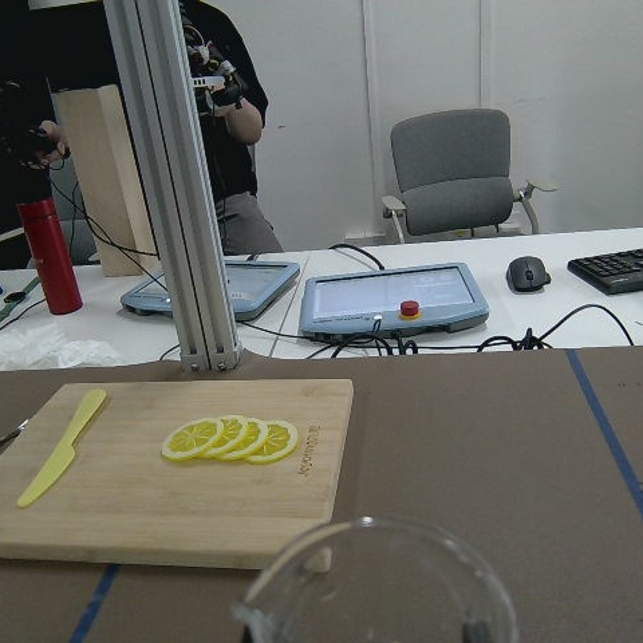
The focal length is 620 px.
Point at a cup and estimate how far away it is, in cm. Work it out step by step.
Location: (385, 579)
Edges: (256, 579), (498, 579)
Size in pixels = 498 - 256 = 242 px
Physical size ~ 16.5 cm
Depth = focal length * physical size / size in pixels = 620 * 16.5 / 242 = 42.3 cm
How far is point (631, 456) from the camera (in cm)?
51.7
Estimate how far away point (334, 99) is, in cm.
241.7
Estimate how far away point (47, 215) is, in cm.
114.5
